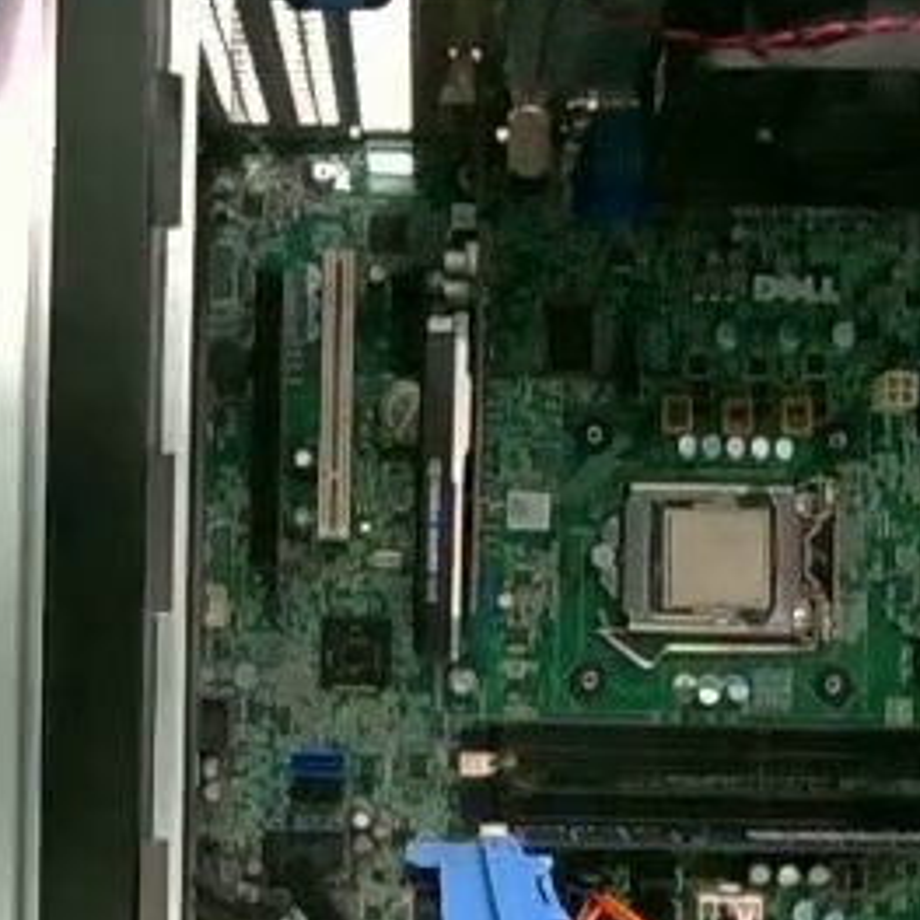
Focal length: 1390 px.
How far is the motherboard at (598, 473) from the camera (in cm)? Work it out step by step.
True span ≈ 19.9 cm
Endpoints: (582, 879), (608, 222)
Span in the image = √((608 - 582)² + (879 - 222)²) = 658 px
Distance from the camera = focal length × true span / span in the image = 1390 × 19.9 / 658 = 42.0 cm
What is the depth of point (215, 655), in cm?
42.2
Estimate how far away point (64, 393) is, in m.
0.27
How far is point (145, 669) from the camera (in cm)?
26.8
